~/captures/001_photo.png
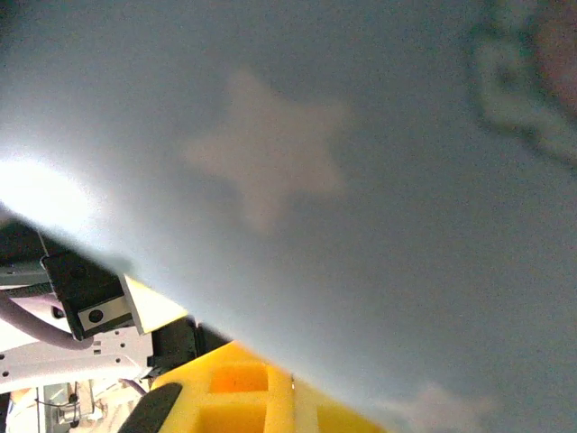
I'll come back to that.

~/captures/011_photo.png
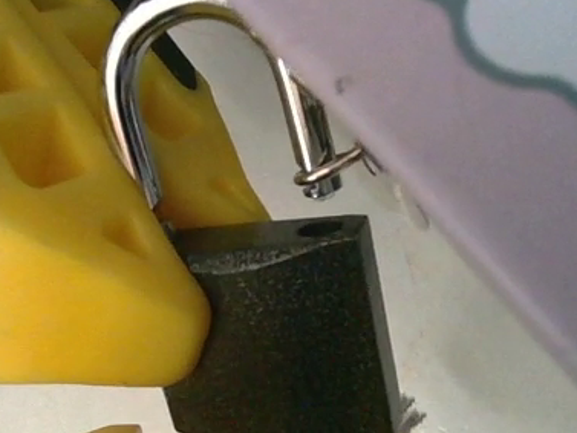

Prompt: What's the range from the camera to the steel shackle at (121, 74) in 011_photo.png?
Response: About 7 cm from the camera.

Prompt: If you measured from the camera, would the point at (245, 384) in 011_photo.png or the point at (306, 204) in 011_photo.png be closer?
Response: Should be the point at (245, 384) in 011_photo.png.

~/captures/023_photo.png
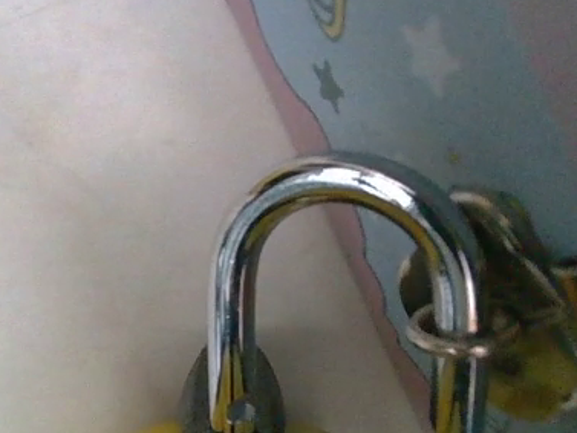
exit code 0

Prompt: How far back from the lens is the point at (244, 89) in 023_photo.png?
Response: 10 cm.

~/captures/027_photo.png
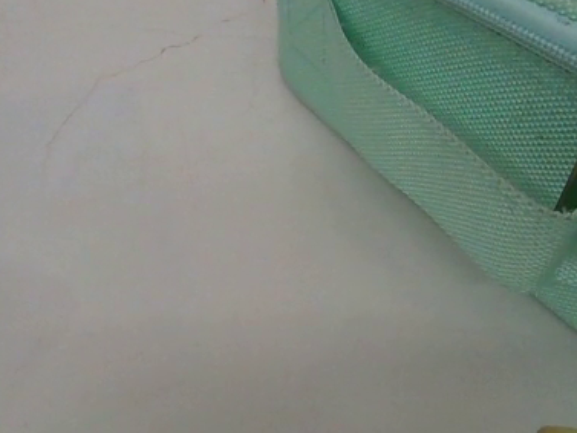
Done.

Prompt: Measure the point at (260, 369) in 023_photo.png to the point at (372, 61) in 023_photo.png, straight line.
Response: About 5 cm, straight-line.

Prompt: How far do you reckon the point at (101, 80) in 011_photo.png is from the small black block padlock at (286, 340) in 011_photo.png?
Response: I get 4 cm.

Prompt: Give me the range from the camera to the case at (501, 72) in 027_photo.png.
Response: It's 15 cm away.

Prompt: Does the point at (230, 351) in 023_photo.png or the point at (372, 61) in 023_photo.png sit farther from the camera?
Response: The point at (372, 61) in 023_photo.png is the farther one.

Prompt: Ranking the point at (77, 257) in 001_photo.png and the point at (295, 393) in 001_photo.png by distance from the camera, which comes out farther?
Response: The point at (77, 257) in 001_photo.png is the farther one.

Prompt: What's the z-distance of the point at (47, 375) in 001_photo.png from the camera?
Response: Roughly 40 cm.

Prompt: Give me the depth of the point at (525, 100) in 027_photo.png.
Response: 15 cm, roughly.

